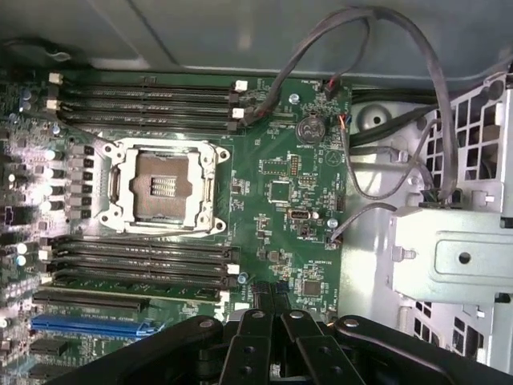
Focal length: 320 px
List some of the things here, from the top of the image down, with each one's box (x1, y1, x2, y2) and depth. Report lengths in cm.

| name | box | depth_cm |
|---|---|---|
| gray cable | [330, 19, 370, 82] | 18.6 |
| green motherboard | [0, 71, 351, 383] | 24.9 |
| black RAM slot | [66, 82, 230, 92] | 25.2 |
| black RAM slot | [62, 99, 229, 117] | 24.9 |
| gray cable | [22, 110, 115, 146] | 25.7 |
| gray cable | [341, 120, 439, 201] | 22.8 |
| black RAM slot | [72, 122, 227, 135] | 25.5 |
| silver CPU socket | [99, 138, 230, 237] | 25.2 |
| gray cable | [349, 146, 434, 189] | 23.9 |
| black RAM slot | [55, 239, 239, 263] | 25.2 |
| black RAM slot | [52, 254, 228, 277] | 25.5 |
| black RAM slot | [55, 268, 236, 290] | 25.5 |
| black RAM slot | [33, 290, 148, 312] | 25.0 |
| blue expansion slot | [31, 314, 156, 338] | 25.1 |
| black expansion slot | [30, 338, 69, 356] | 25.3 |
| black expansion slot | [28, 363, 75, 381] | 25.5 |

